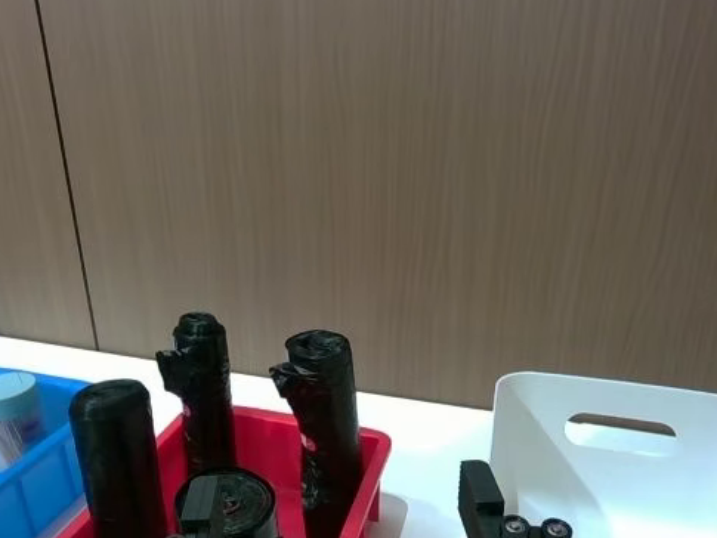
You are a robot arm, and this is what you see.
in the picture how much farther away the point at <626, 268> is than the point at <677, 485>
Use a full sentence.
Seen from the camera, the point at <626, 268> lies further off than the point at <677, 485> by about 0.104 meters.
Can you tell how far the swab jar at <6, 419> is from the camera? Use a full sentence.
From where the picture was taken, the swab jar at <6, 419> is about 0.473 meters away.
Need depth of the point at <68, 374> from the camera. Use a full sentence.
From where the picture was taken, the point at <68, 374> is about 0.691 meters away.
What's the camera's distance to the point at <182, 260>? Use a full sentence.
The camera sees the point at <182, 260> at a depth of 0.675 meters.
